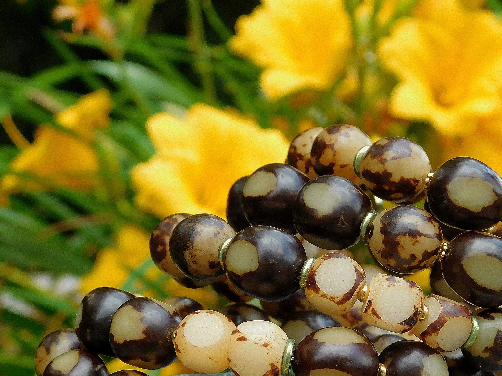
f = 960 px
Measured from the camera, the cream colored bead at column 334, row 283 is 17 cm away.
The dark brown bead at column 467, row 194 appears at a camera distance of 17 cm.
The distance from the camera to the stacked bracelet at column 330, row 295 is 17 cm.
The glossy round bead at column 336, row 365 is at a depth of 17 cm.
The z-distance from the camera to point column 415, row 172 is 18 cm.
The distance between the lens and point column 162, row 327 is 18 cm.
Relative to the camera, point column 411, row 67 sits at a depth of 25 cm.
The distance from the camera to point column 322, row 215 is 17 cm.
